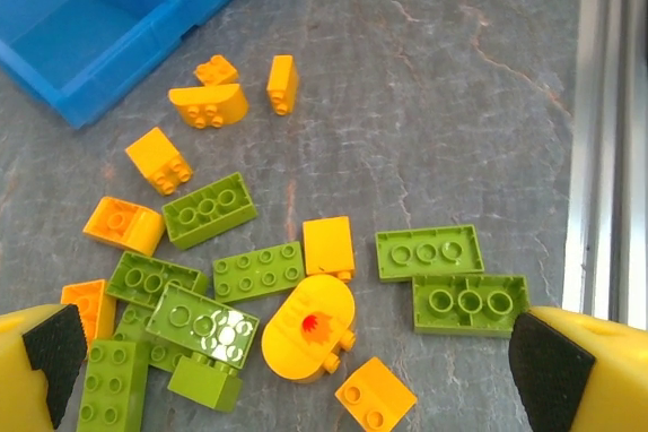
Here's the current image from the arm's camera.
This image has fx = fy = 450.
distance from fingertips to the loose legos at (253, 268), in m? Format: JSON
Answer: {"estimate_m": 0.217}
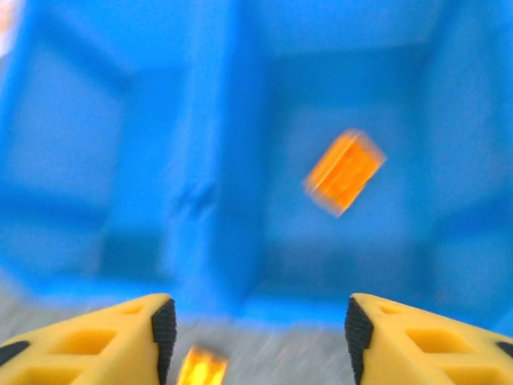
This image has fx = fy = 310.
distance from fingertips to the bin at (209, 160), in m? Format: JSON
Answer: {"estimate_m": 0.086}
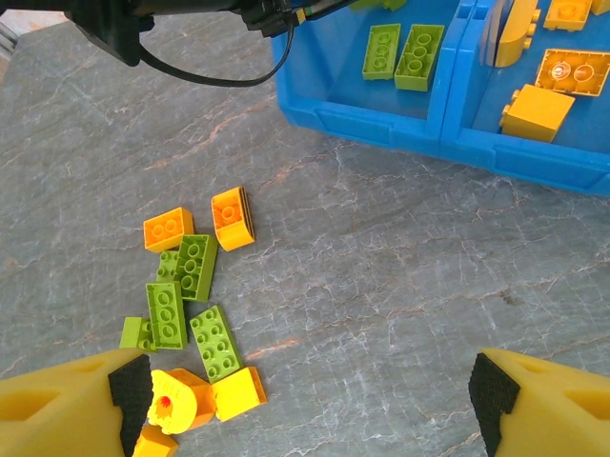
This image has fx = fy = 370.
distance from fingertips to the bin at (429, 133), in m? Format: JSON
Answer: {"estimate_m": 0.245}
